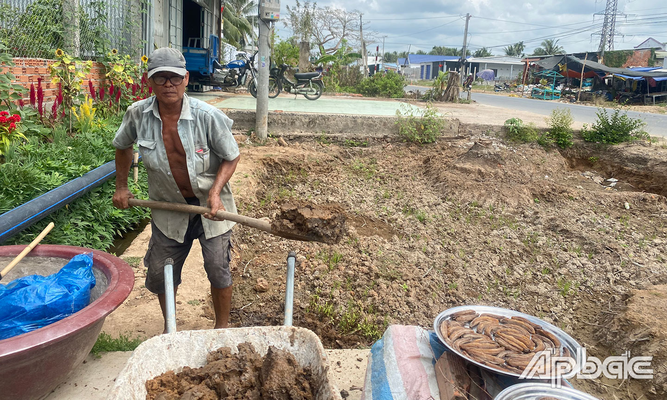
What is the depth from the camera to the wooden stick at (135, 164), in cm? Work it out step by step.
Edge pixels: (135, 150), (135, 182)
True size across the line of sight ≈ 24.7 cm
Size in pixels = 182 − 150 = 32 px
Focal length ≈ 440 px
Depth = focal length × true size ÷ size in pixels = 440 × 24.7 ÷ 32 = 339.6 cm
